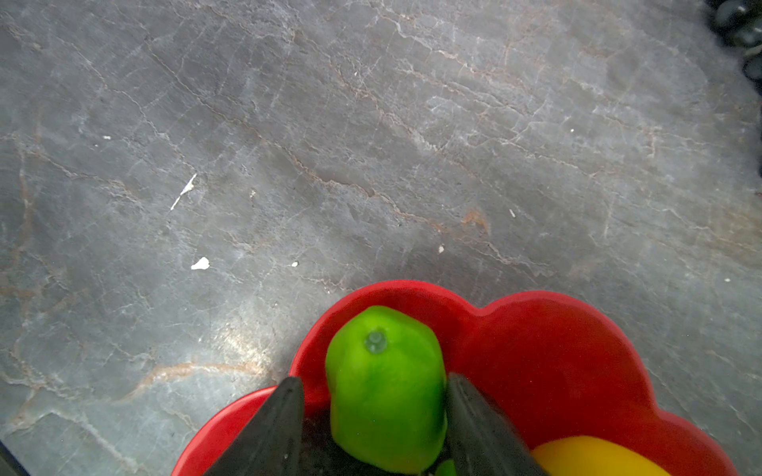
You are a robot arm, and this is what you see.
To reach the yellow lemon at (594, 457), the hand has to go right.
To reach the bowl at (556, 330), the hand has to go right.
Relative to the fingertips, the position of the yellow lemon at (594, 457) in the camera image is lower.
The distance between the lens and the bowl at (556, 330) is 126 millimeters.
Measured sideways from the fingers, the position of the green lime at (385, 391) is 5 millimeters right.
